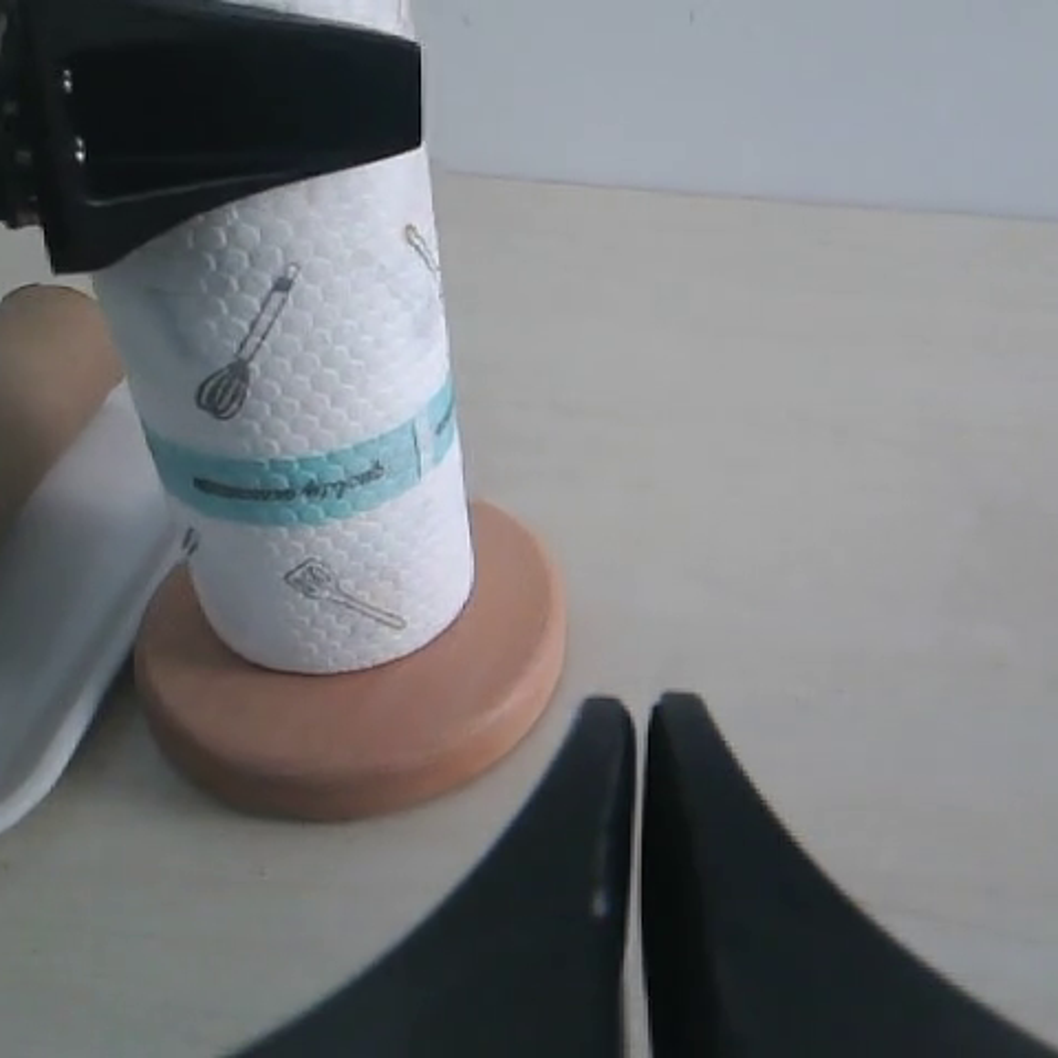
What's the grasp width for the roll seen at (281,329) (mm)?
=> roughly 71mm
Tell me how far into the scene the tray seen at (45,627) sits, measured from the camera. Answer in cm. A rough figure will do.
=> roughly 35cm
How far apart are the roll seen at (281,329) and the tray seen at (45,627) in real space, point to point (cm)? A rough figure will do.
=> roughly 18cm
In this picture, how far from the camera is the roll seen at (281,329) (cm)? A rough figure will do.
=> roughly 23cm
